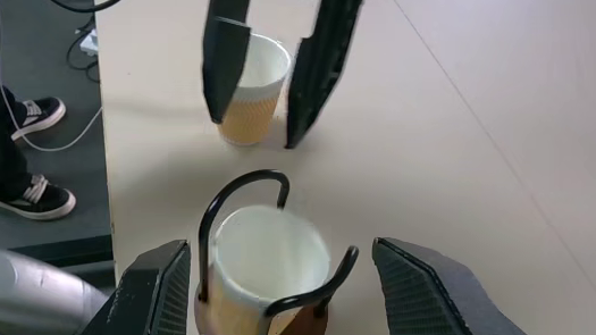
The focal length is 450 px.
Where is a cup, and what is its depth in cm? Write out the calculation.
Location: (249, 115)
Opposite edges: (238, 144), (274, 40)
Size in the image = sqrt((274 - 238)**2 + (144 - 40)**2) = 110 px
Physical size ~ 10.2 cm
Distance from the camera = focal length * physical size / size in the image = 450 * 10.2 / 110 = 41.7 cm
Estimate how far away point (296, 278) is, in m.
0.27
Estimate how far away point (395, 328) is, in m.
0.09
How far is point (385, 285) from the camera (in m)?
0.10
